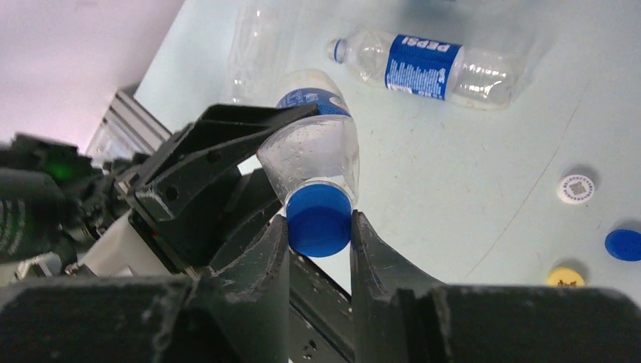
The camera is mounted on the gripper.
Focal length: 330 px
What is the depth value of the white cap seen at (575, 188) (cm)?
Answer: Approx. 32.5 cm.
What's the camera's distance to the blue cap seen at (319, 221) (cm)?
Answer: Approx. 13.7 cm.
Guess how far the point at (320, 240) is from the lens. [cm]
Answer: Approx. 13.9 cm.
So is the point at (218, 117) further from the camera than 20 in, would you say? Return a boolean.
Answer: False
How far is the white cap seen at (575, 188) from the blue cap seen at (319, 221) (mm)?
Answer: Approx. 318 mm.
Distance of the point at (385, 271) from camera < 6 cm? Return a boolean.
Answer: False
